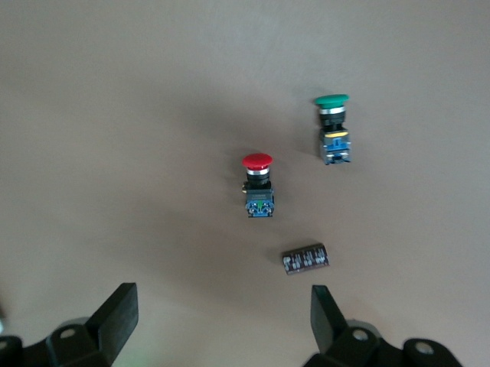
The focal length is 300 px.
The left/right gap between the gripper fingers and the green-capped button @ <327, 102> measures 10.3cm to the right.
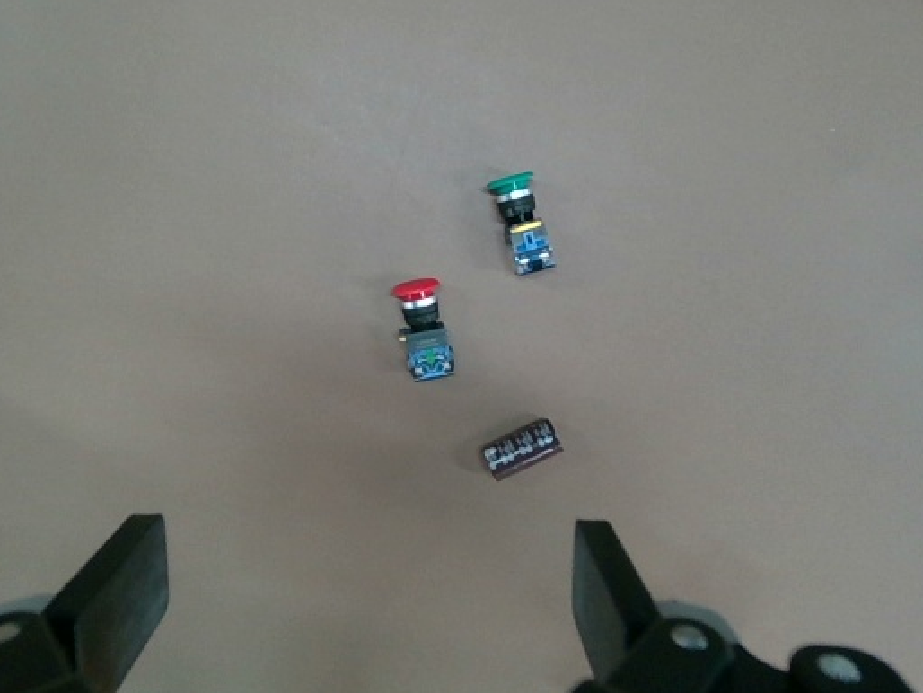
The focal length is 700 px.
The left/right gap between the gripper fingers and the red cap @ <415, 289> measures 0.9cm to the right.
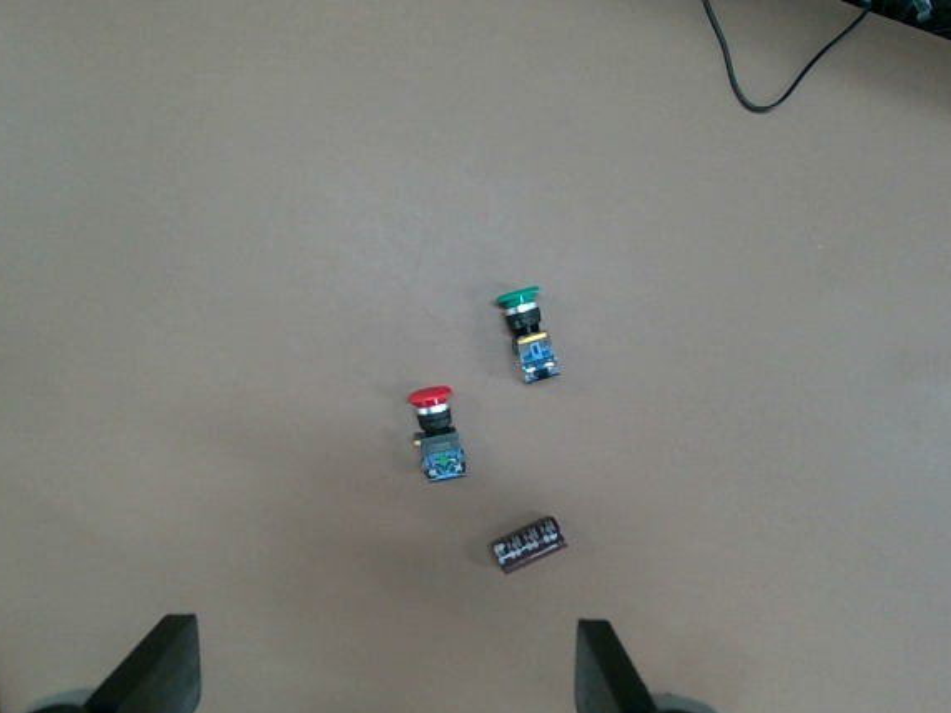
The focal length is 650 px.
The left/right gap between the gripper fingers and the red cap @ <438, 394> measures 1.6cm to the right.
